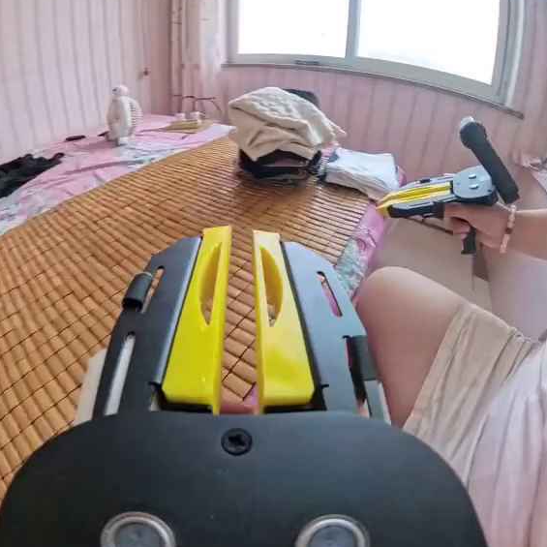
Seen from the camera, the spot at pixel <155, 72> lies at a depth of 1.964 metres.
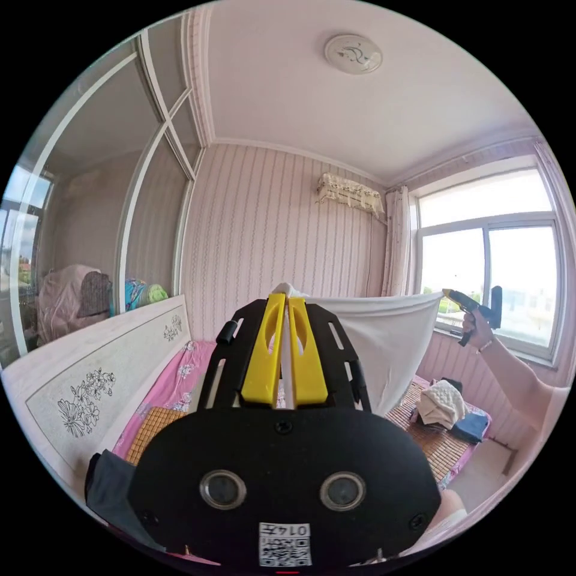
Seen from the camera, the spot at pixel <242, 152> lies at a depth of 1.816 metres.
